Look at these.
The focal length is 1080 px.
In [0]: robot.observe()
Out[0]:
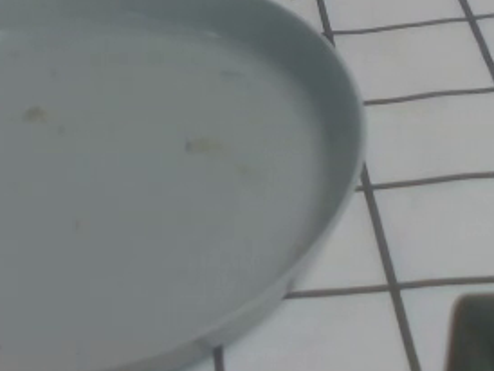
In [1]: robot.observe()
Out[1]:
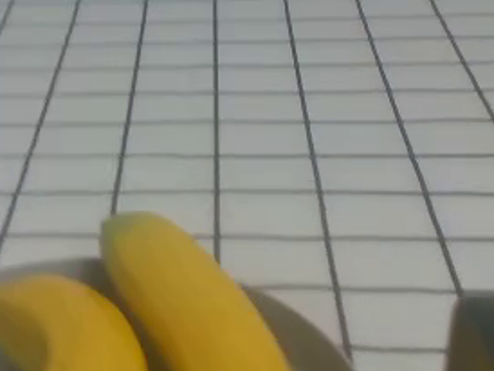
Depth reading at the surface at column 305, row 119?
around 58.4 centimetres

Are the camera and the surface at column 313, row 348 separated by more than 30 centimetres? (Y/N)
Y

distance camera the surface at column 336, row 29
around 69.8 centimetres

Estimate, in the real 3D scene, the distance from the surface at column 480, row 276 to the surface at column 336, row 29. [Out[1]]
around 27.1 centimetres

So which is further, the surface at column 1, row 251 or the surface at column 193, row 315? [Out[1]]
the surface at column 1, row 251

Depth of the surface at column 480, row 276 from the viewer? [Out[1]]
around 46.7 centimetres

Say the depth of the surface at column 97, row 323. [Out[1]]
around 35.5 centimetres

